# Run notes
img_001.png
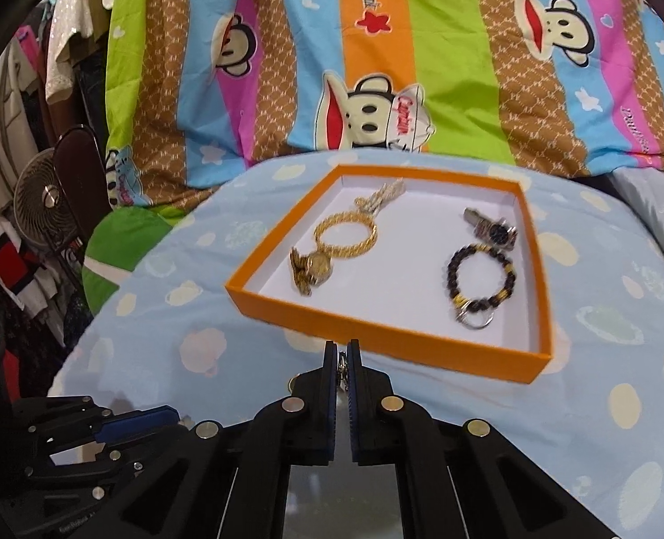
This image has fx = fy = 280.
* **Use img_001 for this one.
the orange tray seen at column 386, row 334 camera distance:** 5.5 inches
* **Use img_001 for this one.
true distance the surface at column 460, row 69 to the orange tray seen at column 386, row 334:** 19.0 inches
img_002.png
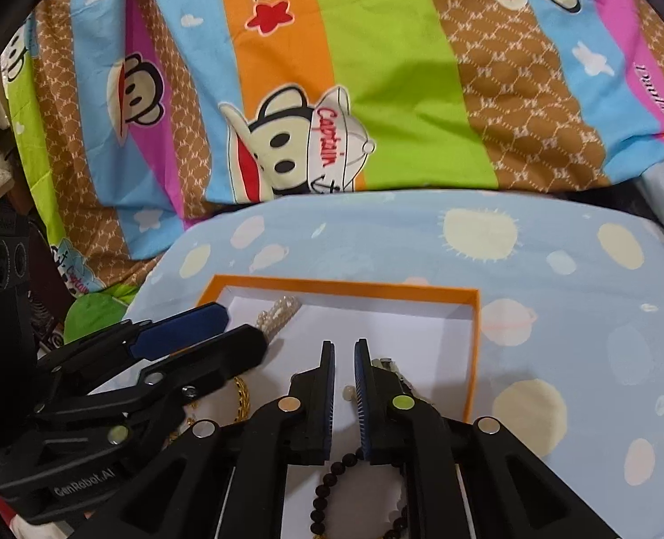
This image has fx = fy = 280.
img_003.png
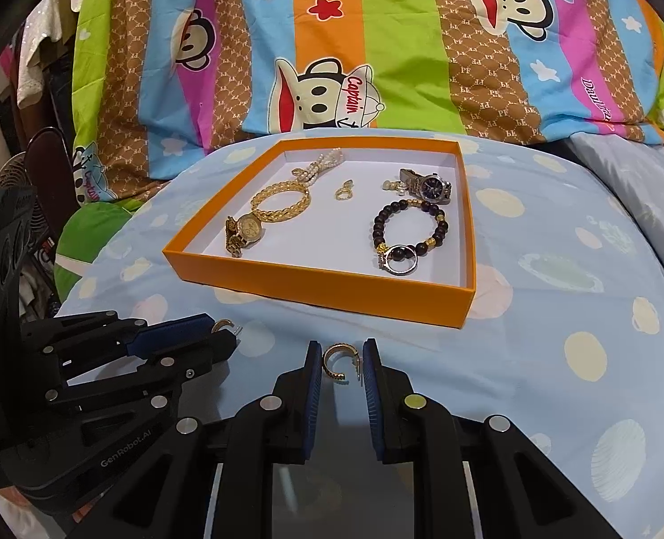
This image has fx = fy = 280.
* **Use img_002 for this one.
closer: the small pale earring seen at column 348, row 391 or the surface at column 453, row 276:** the small pale earring seen at column 348, row 391
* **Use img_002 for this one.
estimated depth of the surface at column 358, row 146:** 12.6 inches
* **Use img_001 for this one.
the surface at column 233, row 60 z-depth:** 19.7 inches
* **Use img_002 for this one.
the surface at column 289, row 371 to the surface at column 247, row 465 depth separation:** 4.9 inches
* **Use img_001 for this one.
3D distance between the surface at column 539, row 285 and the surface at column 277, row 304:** 6.7 inches
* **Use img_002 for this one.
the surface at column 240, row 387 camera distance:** 6.9 inches
